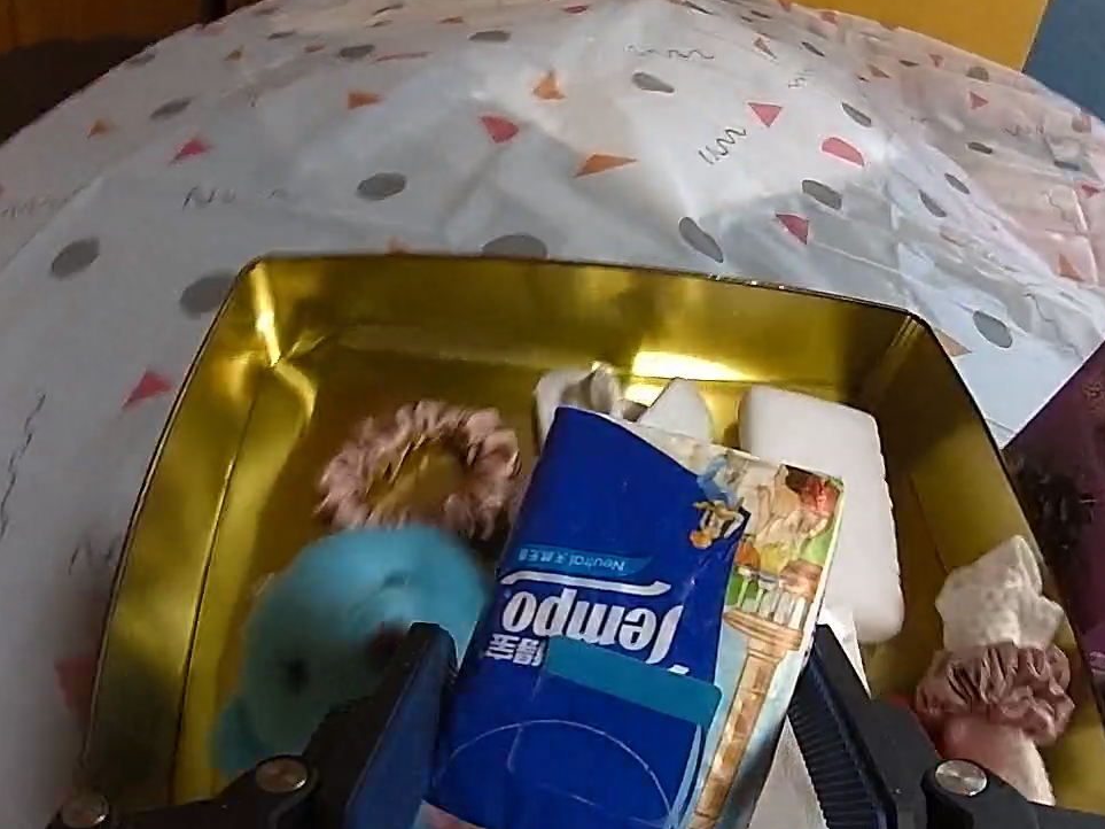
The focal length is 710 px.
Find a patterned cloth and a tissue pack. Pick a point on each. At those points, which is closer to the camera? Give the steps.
Patterned cloth: at (199, 153), depth ≈ 35.3 cm
Tissue pack: at (638, 650), depth ≈ 9.9 cm
Compare the depths: 9.9 < 35.3
Closer: tissue pack
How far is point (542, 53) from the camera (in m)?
0.457
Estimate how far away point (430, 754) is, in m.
0.095
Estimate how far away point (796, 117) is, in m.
0.489
